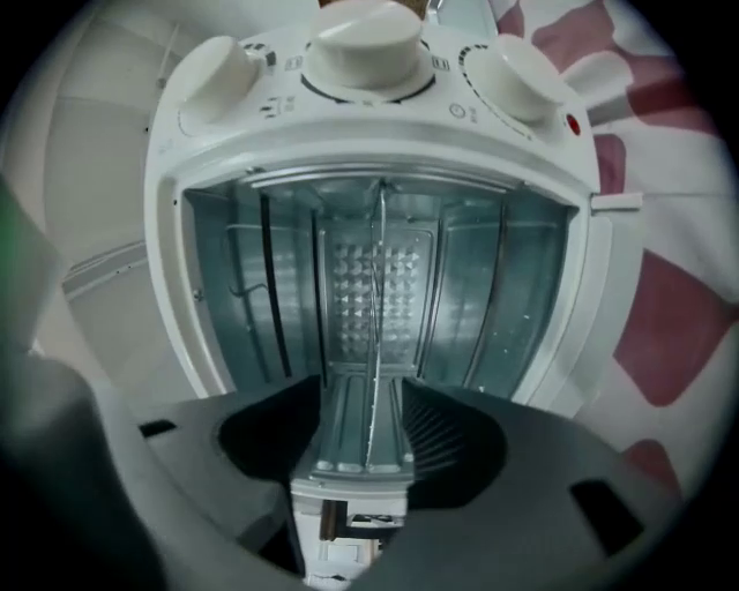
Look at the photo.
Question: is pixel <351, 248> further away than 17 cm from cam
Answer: yep

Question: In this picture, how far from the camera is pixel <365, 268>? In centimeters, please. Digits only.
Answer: 31.6

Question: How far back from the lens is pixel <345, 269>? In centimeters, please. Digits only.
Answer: 31.8

